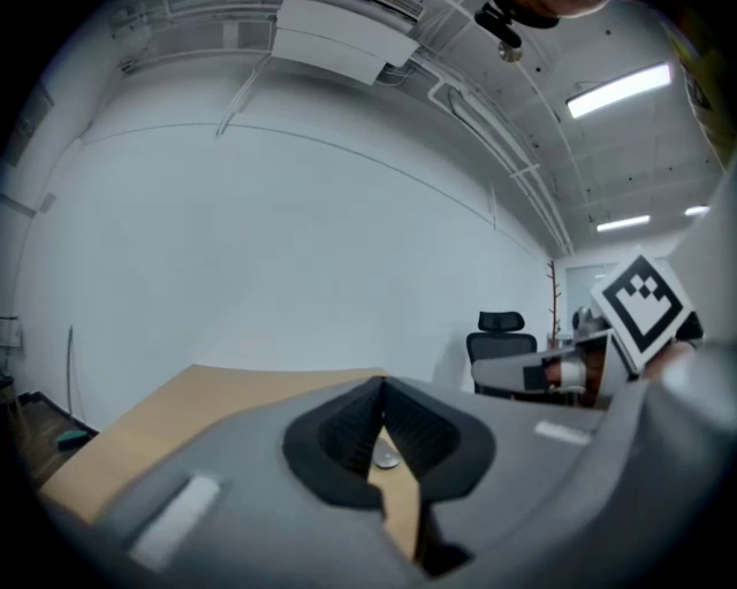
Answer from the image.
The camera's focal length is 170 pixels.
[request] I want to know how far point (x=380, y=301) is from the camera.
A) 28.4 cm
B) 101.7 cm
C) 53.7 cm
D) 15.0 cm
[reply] B)
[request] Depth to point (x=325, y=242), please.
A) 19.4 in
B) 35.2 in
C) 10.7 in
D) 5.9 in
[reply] B)
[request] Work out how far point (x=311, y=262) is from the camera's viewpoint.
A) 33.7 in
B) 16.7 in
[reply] A)
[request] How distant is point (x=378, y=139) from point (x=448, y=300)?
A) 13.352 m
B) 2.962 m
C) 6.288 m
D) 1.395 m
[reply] D)
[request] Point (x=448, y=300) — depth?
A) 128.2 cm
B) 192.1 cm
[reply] A)
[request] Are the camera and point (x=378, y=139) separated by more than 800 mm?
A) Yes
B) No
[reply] A)
